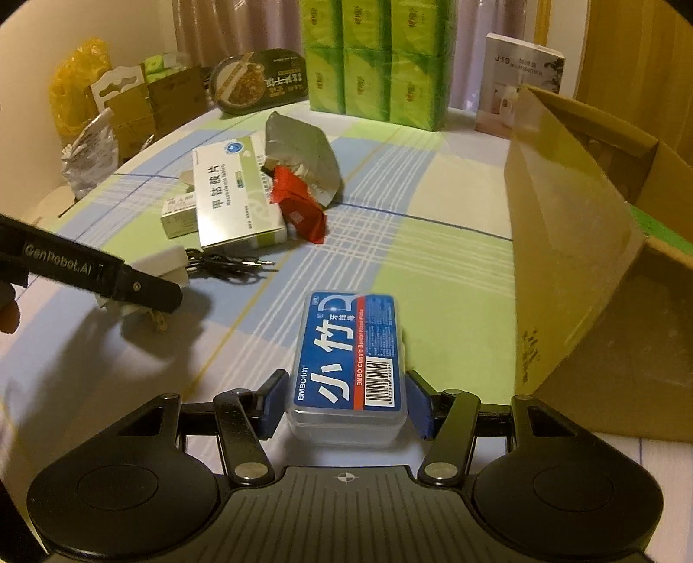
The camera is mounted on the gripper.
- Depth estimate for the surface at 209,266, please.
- 9.6 in
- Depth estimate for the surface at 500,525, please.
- 1.6 in
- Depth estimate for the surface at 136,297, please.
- 5.8 in
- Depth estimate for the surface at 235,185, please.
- 10.3 in
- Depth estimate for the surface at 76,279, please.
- 4.1 in
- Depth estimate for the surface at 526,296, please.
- 7.8 in
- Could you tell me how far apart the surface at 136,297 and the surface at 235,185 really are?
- 6.0 in
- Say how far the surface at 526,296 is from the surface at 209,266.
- 9.4 in
